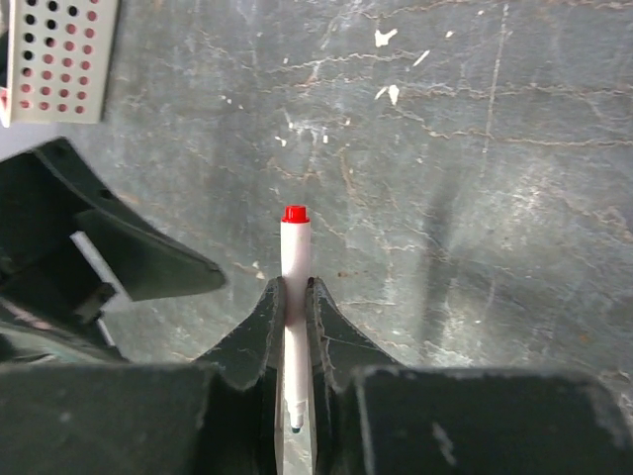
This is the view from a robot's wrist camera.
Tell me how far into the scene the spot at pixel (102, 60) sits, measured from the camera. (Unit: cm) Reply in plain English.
The camera sees the spot at pixel (102, 60) at a depth of 39.8 centimetres.
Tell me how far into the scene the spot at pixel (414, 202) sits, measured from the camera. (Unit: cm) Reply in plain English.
The camera sees the spot at pixel (414, 202) at a depth of 17.6 centimetres.
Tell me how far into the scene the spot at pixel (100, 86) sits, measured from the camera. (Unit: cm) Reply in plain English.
The camera sees the spot at pixel (100, 86) at a depth of 41.0 centimetres.
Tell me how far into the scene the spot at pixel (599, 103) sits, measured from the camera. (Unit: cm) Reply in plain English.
The camera sees the spot at pixel (599, 103) at a depth of 12.9 centimetres.
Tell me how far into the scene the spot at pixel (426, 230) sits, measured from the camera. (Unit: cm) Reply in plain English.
The camera sees the spot at pixel (426, 230) at a depth of 17.3 centimetres.
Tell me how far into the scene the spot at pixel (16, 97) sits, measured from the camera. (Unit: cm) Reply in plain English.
The camera sees the spot at pixel (16, 97) at a depth of 37.0 centimetres.
